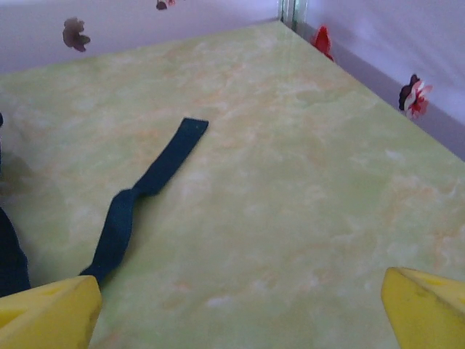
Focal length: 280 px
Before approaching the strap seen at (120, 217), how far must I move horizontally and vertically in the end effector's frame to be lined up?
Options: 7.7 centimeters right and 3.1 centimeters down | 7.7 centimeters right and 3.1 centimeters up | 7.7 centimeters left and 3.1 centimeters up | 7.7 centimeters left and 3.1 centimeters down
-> 7.7 centimeters left and 3.1 centimeters down
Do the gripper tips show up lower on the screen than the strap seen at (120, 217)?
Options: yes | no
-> yes
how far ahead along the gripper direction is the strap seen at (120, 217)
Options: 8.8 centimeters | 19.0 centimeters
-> 8.8 centimeters
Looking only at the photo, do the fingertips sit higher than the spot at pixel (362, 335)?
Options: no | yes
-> yes
